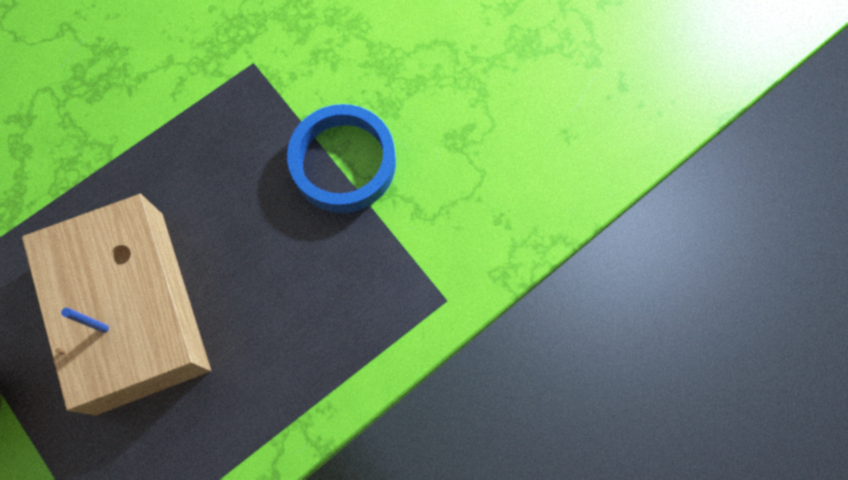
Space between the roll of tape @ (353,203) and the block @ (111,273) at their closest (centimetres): 12.2
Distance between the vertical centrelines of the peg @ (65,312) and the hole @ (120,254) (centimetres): 6.2
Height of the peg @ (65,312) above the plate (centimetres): 7.0
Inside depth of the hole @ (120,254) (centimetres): 1.3
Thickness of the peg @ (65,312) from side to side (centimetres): 0.7
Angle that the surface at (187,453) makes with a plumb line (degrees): 90
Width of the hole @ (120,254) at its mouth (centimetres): 1.7
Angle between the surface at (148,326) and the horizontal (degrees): 0
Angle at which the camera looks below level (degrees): 74
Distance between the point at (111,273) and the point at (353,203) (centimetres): 20.8
